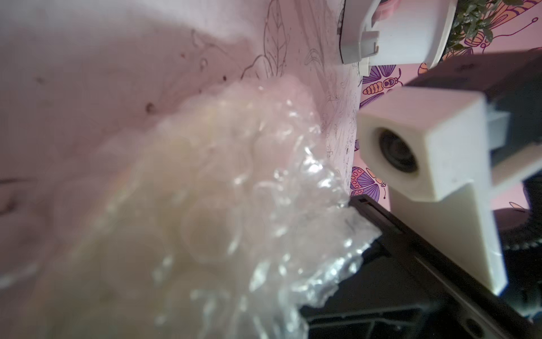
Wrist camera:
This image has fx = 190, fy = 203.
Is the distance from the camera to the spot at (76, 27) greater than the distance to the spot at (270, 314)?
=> no
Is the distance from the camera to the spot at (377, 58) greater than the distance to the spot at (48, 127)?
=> yes
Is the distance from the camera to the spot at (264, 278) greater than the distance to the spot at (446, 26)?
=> no
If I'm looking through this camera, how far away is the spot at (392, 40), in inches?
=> About 15.2 inches.
